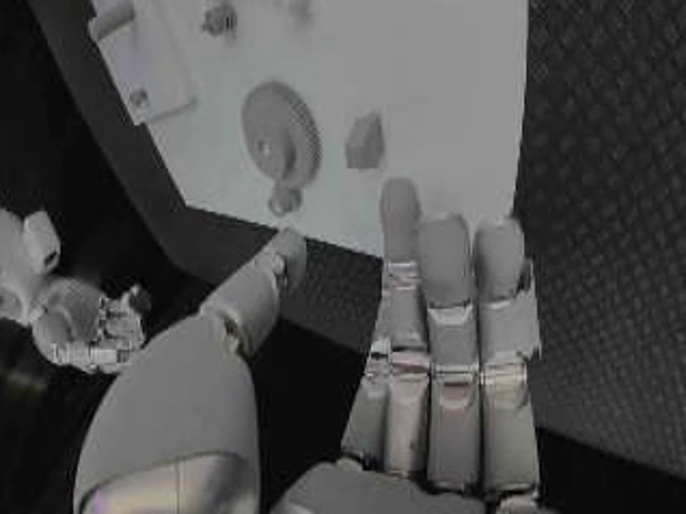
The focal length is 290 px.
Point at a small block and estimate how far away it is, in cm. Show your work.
Pixel: (367, 139)
Endpoints: (365, 115), (365, 169)
Apparent size = 169 - 115 = 54 px
Physical size: about 2.4 cm
Distance = focal length * physical size / apparent size = 290 * 2.4 / 54 = 12.9 cm
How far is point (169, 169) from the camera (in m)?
0.336
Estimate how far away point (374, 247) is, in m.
0.212
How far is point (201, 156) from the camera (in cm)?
27.3
